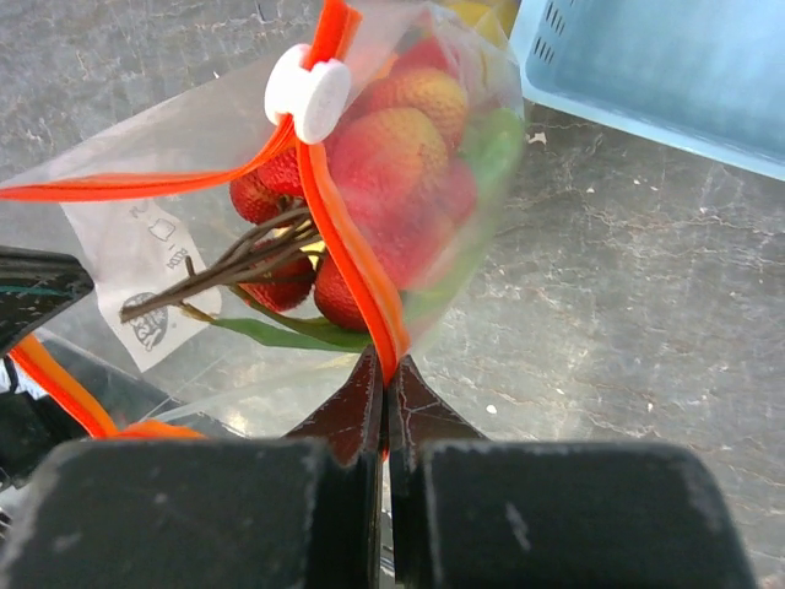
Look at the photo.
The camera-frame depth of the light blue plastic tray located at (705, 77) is 26.0cm.
